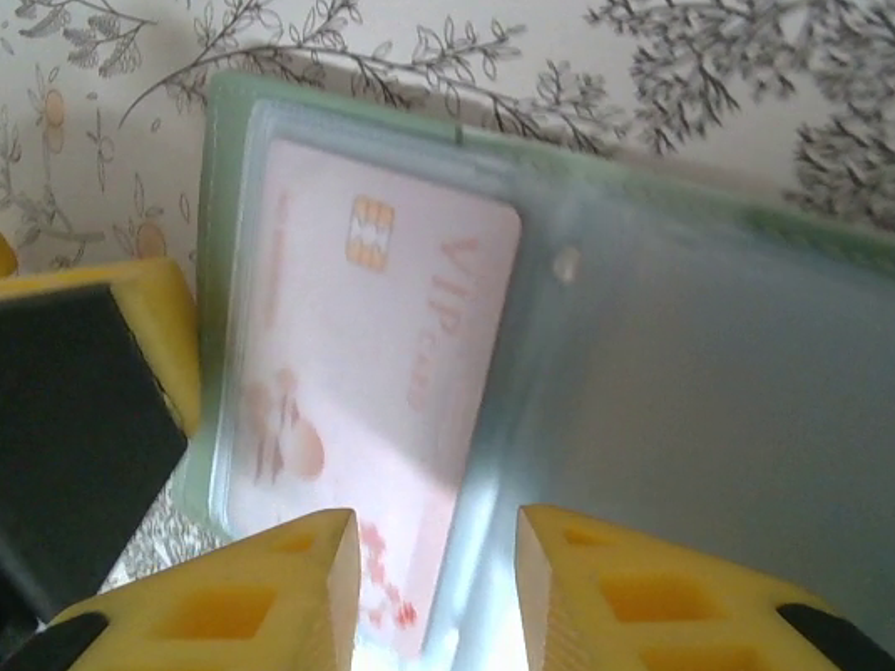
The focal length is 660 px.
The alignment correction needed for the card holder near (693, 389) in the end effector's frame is 3.5 cm right and 2.1 cm up.
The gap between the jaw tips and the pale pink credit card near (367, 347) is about 4.0 cm.
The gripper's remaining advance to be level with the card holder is 0.5 cm.
